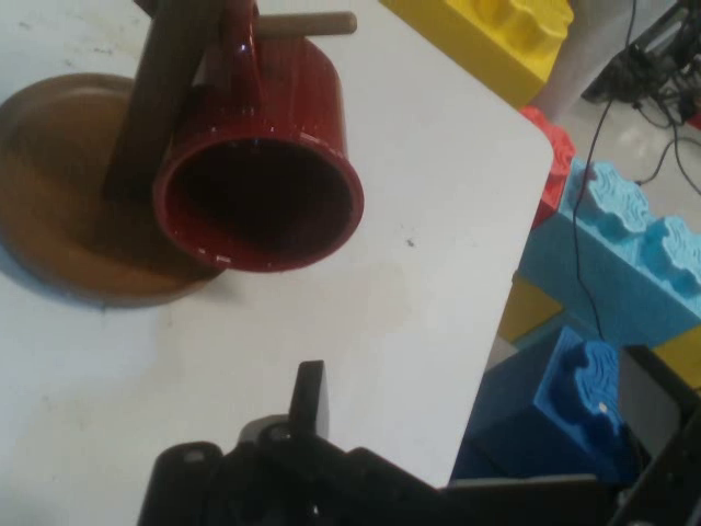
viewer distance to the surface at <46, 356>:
12.7 in
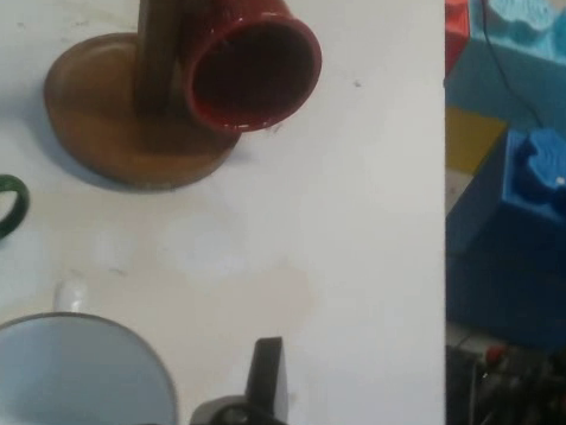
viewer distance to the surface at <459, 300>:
45.8 in
